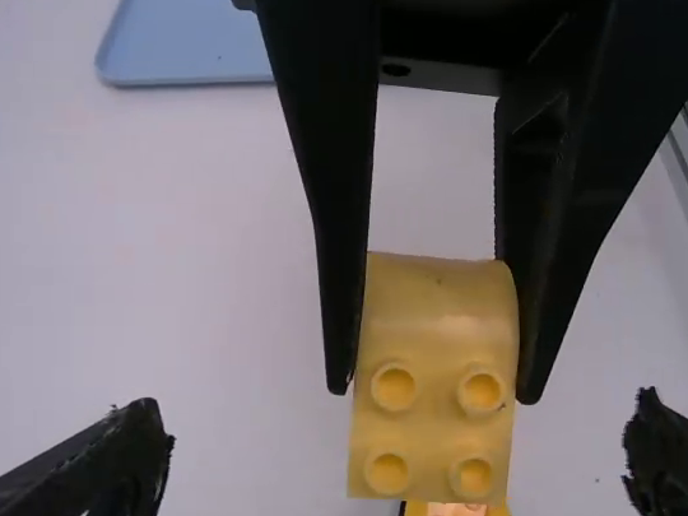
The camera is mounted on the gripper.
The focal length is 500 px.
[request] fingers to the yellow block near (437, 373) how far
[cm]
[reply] 1.4 cm.
